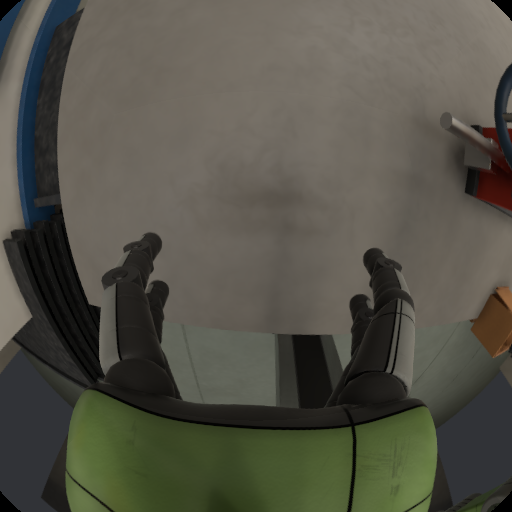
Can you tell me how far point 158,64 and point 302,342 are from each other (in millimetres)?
1019

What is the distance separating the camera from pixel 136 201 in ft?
0.811

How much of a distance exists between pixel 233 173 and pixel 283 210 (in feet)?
0.243

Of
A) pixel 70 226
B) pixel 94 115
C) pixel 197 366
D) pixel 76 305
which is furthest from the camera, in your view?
pixel 197 366

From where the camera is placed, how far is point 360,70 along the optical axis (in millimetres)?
161

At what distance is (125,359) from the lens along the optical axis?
4.0 cm

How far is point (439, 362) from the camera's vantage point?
1.735m

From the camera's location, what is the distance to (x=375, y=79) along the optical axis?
0.164m

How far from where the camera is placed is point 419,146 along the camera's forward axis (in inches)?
7.63

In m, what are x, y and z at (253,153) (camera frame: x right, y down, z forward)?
(-0.003, -0.117, 0.219)

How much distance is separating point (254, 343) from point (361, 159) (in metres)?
1.540

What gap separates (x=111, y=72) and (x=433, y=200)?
503 millimetres

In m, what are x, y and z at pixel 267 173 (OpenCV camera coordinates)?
(0.013, -0.095, 0.228)

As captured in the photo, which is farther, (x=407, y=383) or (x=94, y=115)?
(x=94, y=115)

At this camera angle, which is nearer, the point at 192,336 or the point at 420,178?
the point at 420,178

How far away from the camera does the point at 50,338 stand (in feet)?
1.973

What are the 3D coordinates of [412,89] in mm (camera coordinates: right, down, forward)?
(209, -223, 159)

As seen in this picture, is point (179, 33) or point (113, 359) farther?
point (179, 33)

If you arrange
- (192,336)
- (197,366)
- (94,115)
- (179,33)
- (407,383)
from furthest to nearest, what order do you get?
1. (197,366)
2. (192,336)
3. (94,115)
4. (179,33)
5. (407,383)

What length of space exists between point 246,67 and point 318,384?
90.7 centimetres

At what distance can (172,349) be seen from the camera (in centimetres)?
163.4

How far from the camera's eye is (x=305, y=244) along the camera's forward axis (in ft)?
0.863

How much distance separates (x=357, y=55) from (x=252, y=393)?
243.5cm
